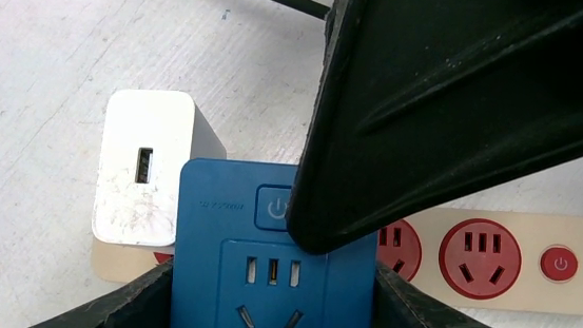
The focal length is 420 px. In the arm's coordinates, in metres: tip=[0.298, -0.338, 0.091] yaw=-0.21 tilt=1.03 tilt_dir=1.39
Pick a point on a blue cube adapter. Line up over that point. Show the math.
Blue cube adapter: pixel (271, 283)
Going straight down, the gripper lands at: (274, 268)
Error right in the picture ~ 0.001 m
Error up in the picture ~ -0.005 m
Picture right, in the arm's axes = (cos(yaw), sin(yaw)) = (cos(-0.21), sin(-0.21)) = (0.978, -0.208)
Picture up, in the arm's axes = (-sin(yaw), cos(yaw)) = (0.208, 0.978)
Move = error right * picture right + error up * picture up = 0.001 * (0.978, -0.208) + (-0.005) * (0.208, 0.978) = (0.000, -0.005) m
New position = tip + move = (0.298, -0.338) + (0.000, -0.005) = (0.298, -0.343) m
Length of the move = sqrt(0.000**2 + (-0.005)**2) = 0.005 m
Already lined up (within 0.02 m)? 0.005 < 0.02, so yes
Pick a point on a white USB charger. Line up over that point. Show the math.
White USB charger: pixel (148, 181)
Going straight down, the gripper lands at: (274, 268)
Error right in the picture ~ -0.043 m
Error up in the picture ~ 0.029 m
Picture right, in the arm's axes = (cos(yaw), sin(yaw)) = (cos(-0.21), sin(-0.21)) = (0.978, -0.208)
Picture up, in the arm's axes = (-sin(yaw), cos(yaw)) = (0.208, 0.978)
Move = error right * picture right + error up * picture up = -0.043 * (0.978, -0.208) + 0.029 * (0.208, 0.978) = (-0.036, 0.037) m
New position = tip + move = (0.298, -0.338) + (-0.036, 0.037) = (0.262, -0.301) m
Length of the move = sqrt((-0.036)**2 + 0.037**2) = 0.052 m
Already lined up (within 0.02 m)? 0.052 >= 0.02, so no
